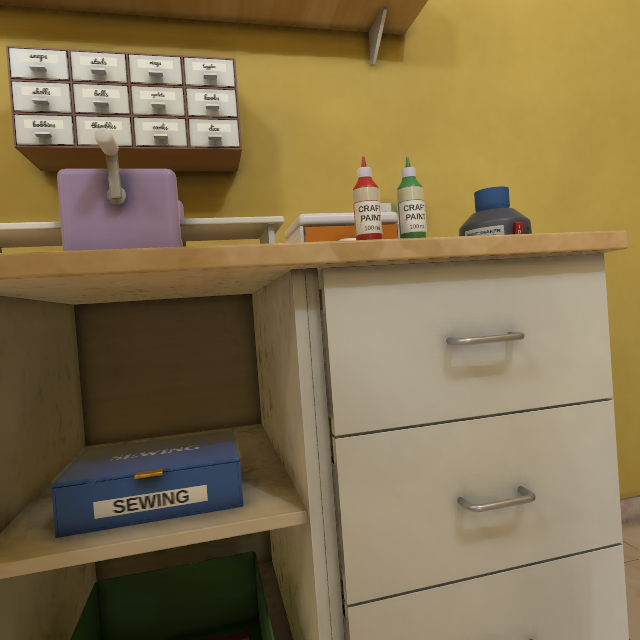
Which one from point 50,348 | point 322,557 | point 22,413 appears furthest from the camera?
point 50,348

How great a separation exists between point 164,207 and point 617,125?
145.6 centimetres

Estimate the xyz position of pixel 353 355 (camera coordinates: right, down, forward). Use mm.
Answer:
(44, 47, 611)

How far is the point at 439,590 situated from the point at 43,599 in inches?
24.80

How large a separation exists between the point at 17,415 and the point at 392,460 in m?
0.57

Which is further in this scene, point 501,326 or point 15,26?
point 15,26

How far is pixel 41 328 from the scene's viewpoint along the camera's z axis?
0.84m

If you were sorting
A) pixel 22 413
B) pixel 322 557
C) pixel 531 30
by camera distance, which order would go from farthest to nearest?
pixel 531 30, pixel 22 413, pixel 322 557

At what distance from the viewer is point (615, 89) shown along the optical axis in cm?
143.4

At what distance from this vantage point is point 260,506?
651mm

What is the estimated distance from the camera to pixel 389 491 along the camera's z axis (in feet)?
2.04

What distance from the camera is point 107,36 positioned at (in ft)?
3.59

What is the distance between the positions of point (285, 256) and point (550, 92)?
124.2 centimetres

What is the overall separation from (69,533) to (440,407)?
1.689 ft

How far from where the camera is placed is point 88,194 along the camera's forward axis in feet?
2.00

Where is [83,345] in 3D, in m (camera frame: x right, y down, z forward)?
(-0.540, 0.058, 1.064)

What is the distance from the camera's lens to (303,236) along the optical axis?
34.11 inches

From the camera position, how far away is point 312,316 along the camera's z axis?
2.027ft

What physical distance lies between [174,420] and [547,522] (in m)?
0.81

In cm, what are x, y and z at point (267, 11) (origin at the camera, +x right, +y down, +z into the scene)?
(-12.7, -74.8, 113.0)

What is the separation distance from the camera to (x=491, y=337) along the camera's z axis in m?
0.62

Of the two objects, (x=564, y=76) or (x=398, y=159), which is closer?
(x=398, y=159)
